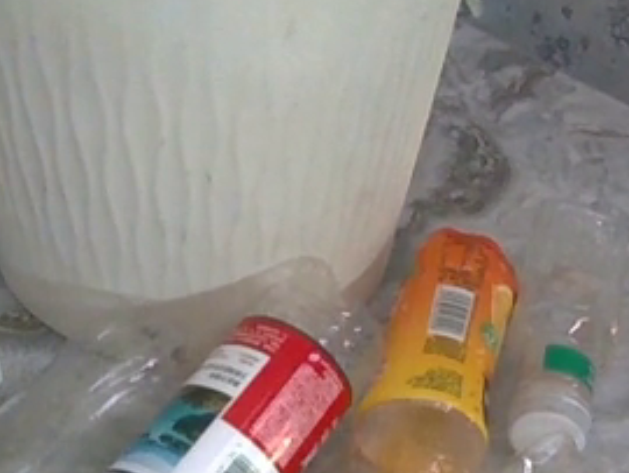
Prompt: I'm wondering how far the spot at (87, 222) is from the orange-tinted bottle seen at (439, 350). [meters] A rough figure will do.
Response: 0.16

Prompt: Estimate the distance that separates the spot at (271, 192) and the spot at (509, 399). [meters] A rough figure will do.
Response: 0.17

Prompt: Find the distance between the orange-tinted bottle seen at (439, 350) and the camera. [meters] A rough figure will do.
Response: 0.42

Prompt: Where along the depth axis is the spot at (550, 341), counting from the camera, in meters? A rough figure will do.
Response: 0.46

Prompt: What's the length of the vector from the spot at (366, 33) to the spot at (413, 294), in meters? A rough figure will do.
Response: 0.14

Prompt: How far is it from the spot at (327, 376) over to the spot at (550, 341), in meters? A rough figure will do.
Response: 0.13

